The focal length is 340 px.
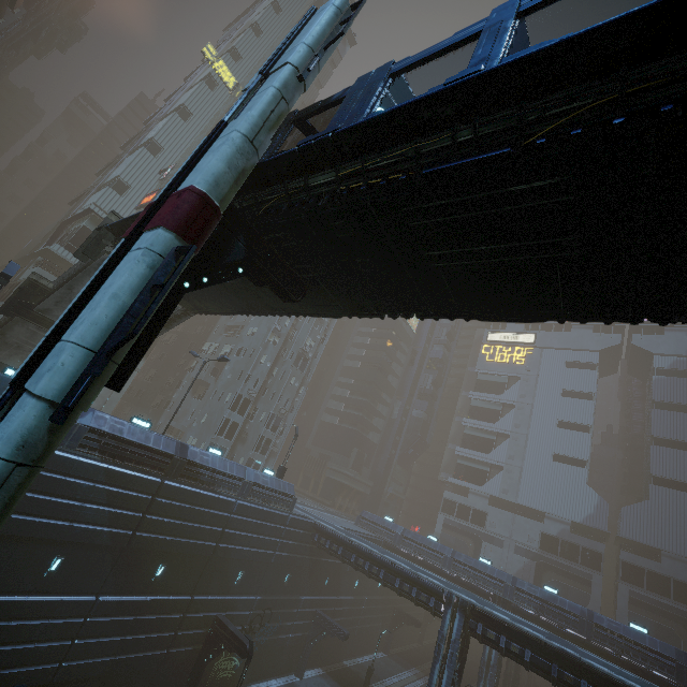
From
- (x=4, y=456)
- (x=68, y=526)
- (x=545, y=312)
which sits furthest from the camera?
(x=68, y=526)

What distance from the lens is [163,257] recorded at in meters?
6.32

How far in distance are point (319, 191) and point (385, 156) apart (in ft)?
5.63

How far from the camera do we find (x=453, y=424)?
240ft

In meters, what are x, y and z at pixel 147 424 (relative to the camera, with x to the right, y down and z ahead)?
(-11.95, 4.94, 20.95)

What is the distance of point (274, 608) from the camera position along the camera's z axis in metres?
27.5

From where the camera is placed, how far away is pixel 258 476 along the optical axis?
2641 centimetres

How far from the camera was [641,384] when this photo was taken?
7875 centimetres

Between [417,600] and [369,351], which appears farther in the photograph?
[369,351]

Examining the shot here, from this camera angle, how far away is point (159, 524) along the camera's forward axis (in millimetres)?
19859

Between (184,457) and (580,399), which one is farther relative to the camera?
(580,399)

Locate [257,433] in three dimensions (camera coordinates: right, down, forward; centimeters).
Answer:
(-1083, 1124, 4306)

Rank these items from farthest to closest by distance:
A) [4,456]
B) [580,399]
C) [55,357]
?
[580,399] → [55,357] → [4,456]

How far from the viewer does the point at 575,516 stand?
5297 cm

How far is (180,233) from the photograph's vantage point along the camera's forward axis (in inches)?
256

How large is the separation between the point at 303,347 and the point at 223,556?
92.2 ft

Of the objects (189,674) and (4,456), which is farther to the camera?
(189,674)

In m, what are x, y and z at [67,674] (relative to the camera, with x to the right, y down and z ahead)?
(-13.52, 16.19, 16.80)

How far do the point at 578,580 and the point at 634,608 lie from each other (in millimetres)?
6280

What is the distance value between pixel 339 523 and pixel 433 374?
42699mm

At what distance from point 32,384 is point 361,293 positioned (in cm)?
730

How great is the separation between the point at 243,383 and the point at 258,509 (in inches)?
684

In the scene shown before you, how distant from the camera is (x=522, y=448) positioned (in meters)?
61.6
